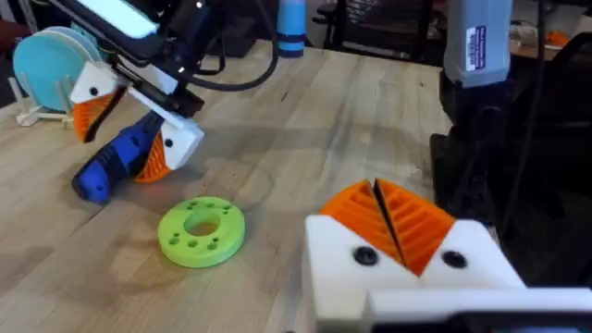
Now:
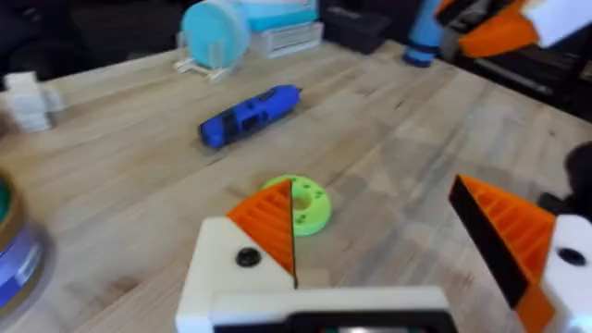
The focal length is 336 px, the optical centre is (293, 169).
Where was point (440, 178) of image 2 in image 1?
[343, 150]
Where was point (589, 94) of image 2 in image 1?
[439, 49]
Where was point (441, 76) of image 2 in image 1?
[315, 61]
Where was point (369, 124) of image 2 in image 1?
[261, 122]
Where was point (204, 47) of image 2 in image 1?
[52, 89]
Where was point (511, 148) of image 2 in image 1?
[395, 106]
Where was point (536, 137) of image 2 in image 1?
[411, 91]
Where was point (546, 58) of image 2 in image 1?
[396, 28]
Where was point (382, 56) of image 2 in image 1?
[256, 56]
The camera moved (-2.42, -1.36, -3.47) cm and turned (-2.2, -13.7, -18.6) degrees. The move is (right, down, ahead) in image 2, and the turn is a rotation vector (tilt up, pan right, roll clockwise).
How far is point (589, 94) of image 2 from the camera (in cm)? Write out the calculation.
Match in image 1: (439, 49)
Lens distortion: small
With the camera's turn undone = (439, 49) rotated by (2.2, 13.7, 18.6) degrees = (591, 90)
Disparity in y = 90 - 94 = -4 px, too small to triangulate
Depth by eye: about 155.8 cm
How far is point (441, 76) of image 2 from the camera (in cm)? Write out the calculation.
Match in image 1: (315, 61)
Lens distortion: small
With the camera's turn undone = (315, 61) rotated by (2.2, 13.7, 18.6) degrees = (437, 67)
Disparity in y = 67 - 76 = -9 px, too small to triangulate
Depth by eye: about 83.3 cm
